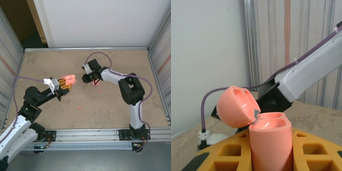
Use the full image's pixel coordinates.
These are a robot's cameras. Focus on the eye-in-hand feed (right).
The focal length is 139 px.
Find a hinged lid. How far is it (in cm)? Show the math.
Location: (234, 106)
Edges: (225, 91), (248, 125)
Size in the image = √((248 - 225)² + (125 - 91)²) = 41 px
Actual size ≈ 2.0 cm
Depth = focal length × actual size / size in the image = 139 × 2.0 / 41 = 6.8 cm
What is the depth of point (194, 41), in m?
0.660
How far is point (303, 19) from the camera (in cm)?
72.2
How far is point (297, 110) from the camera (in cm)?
72.2
